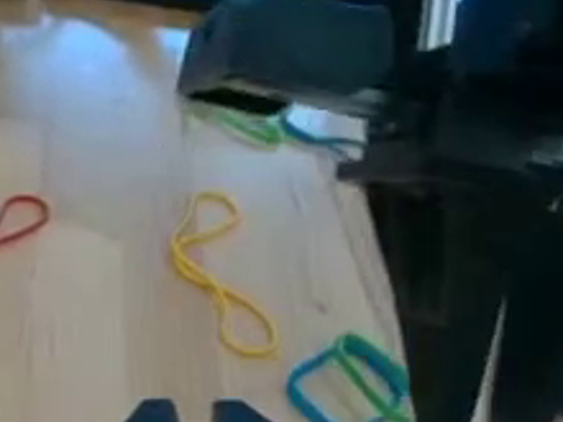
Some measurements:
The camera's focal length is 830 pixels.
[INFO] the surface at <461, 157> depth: 19.1 centimeters
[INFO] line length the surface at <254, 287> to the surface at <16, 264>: 13.2 centimeters
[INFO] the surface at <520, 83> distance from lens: 20.4 centimeters
